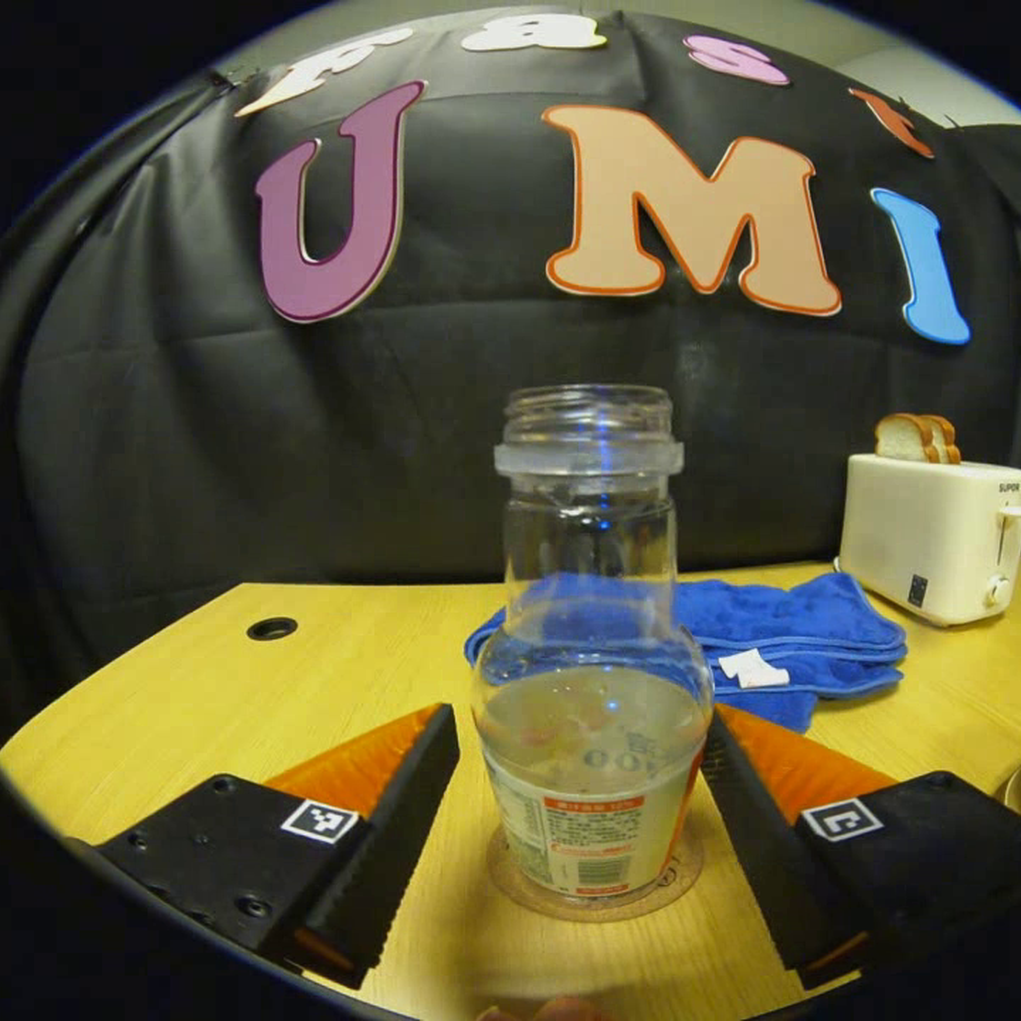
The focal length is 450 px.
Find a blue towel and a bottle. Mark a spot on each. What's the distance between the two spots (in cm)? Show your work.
Blue towel: pixel (821, 635), depth: about 29.1 cm
Bottle: pixel (594, 675), depth: about 9.4 cm
Gap across the image: about 18.6 cm
Depth gap = 29.1 - 9.4 = 19.7 cm
Straight-line distance = sqrt(gap across the image^2 + depth gap^2) = sqrt(18.6^2 + 19.7^2) = 27.1 cm
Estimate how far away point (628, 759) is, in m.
0.089
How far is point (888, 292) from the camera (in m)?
0.394
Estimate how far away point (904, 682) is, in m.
0.243
